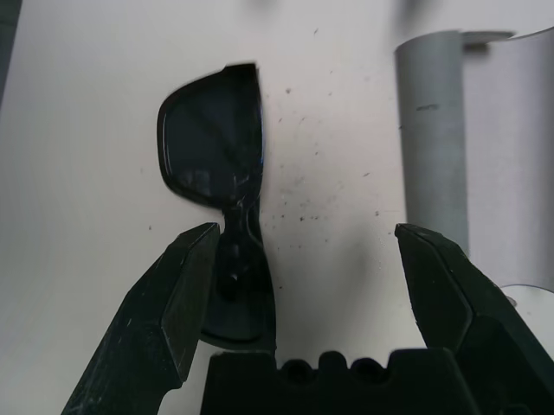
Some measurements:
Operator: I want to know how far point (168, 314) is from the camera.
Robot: I'd say 3.1 in.
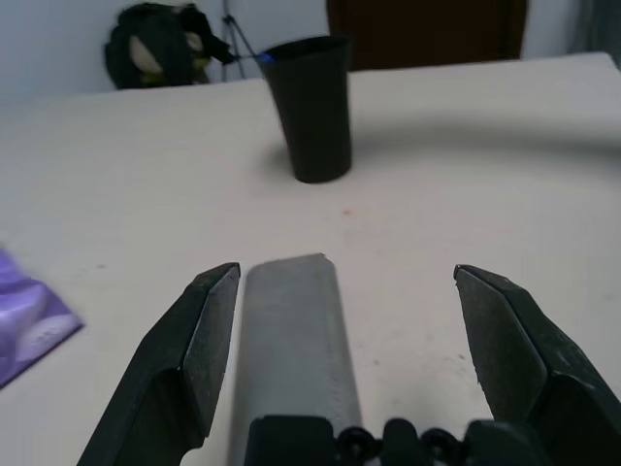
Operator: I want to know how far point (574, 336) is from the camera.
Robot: I'd say 7.5 in.
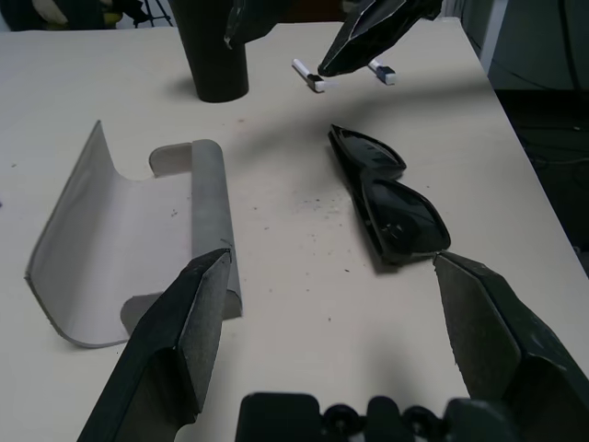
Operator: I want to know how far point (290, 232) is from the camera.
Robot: I'd say 9.0 in.
